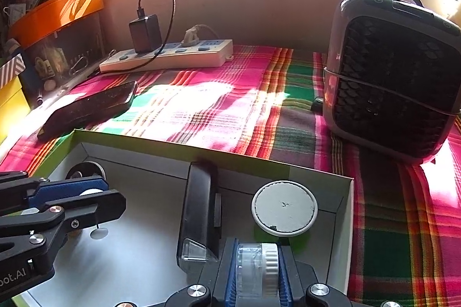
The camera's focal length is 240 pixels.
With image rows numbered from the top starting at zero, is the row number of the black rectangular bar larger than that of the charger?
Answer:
yes
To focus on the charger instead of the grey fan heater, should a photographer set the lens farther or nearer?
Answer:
farther
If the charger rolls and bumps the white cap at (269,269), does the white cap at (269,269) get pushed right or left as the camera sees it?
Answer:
right
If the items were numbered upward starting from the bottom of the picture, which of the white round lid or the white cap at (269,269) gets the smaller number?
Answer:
the white cap
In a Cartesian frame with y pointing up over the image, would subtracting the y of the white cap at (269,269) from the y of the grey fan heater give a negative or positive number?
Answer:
positive
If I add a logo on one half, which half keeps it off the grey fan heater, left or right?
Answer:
left
